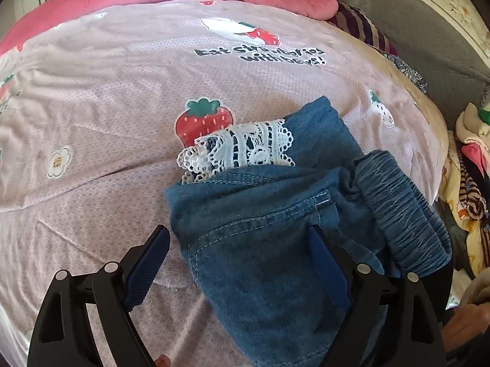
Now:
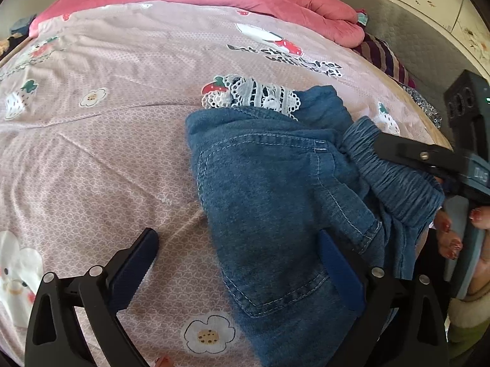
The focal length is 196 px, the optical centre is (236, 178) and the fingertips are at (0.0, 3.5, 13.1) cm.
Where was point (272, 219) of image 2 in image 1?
[270, 306]
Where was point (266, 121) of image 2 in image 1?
[255, 192]
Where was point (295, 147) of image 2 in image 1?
[291, 216]
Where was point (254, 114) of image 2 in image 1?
[240, 181]
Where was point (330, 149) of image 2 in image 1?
[335, 198]
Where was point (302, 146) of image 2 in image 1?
[299, 210]
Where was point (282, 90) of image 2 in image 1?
[270, 128]
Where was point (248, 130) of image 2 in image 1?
[234, 215]
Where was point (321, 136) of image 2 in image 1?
[323, 188]
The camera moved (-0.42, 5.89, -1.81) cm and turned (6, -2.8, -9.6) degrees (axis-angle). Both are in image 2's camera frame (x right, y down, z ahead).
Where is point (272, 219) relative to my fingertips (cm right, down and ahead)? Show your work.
Match in image 1: (270, 306)
Lens distortion: too large to triangulate
Estimated depth ≈ 9.9 cm
Right of the camera = (x - centre x) × depth / focal length = (272 - 236) × 9.9 / 196 = 1.8 cm
Down from the camera = (y - centre y) × depth / focal length = (219 - 178) × 9.9 / 196 = 2.1 cm
From the fingertips = (right, down, depth) - fingertips = (1.8, 2.1, 9.9) - (0.0, 3.5, 13.1) = (1.8, -1.4, -3.2) cm
Would closing now pinch that exact spot? no
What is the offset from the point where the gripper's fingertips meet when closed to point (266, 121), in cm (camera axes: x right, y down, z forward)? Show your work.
Match in image 1: (255, 192)
Lens distortion: small
Without the rotation = (255, 192) rotated by (-6, 2.8, 9.6) degrees = (261, 217)
Parallax in y = 217 - 121 = 96 px
Pixels from centre = 217 - 178 = 39 px
Depth = (focal length × move down - pixels from centre × move ahead) / parallax = (196 × 5.89 - 39 × (-1.81)) / 96 = (1154.44 - (-70.59)) / 96 = 1225.03 / 96 = 12.8 cm
Right of the camera = (x - centre x) × depth / focal length = (266 - 236) × 12.8 / 196 = 2.0 cm
Down from the camera = (y - centre y) × depth / focal length = (121 - 178) × 12.8 / 196 = -3.7 cm
From the fingertips = (right, down, depth) - fingertips = (2.0, -3.7, 12.8) - (0.0, 3.5, 13.1) = (2.0, -7.2, -0.3) cm
Would closing now pinch that exact spot? no
